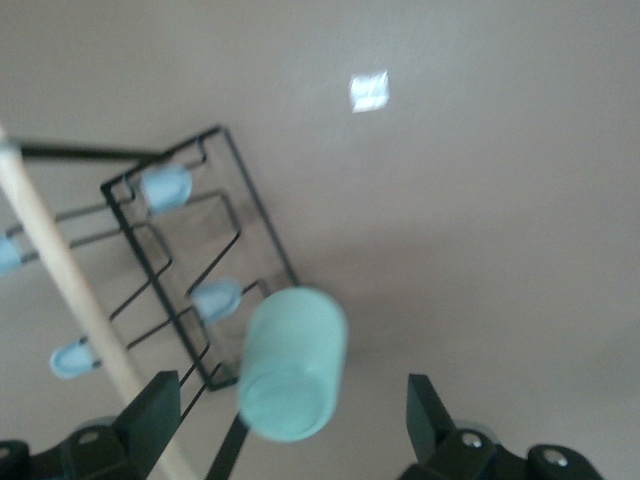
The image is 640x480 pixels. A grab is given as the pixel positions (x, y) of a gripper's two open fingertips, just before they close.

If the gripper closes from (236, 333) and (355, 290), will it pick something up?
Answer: No

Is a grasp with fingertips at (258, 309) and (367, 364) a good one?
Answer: No

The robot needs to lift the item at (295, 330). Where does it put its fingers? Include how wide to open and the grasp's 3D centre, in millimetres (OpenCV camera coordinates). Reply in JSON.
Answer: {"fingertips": [[231, 344], [353, 387]], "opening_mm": 86, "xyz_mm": [-20, 83, 258]}

